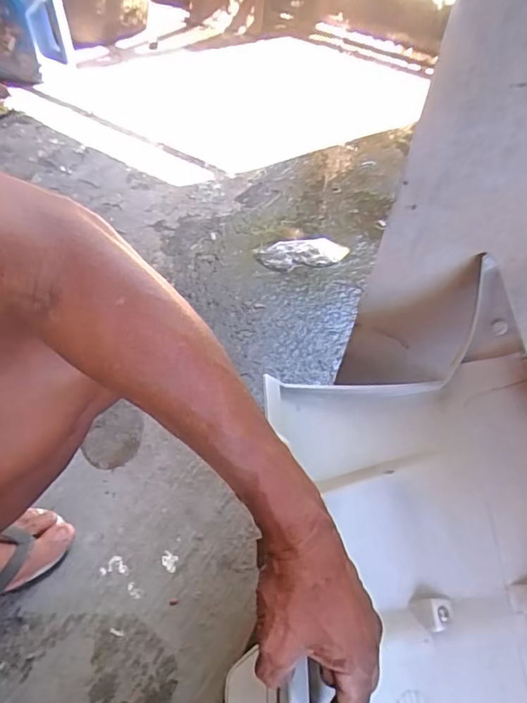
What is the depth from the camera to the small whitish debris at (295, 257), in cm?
92.0
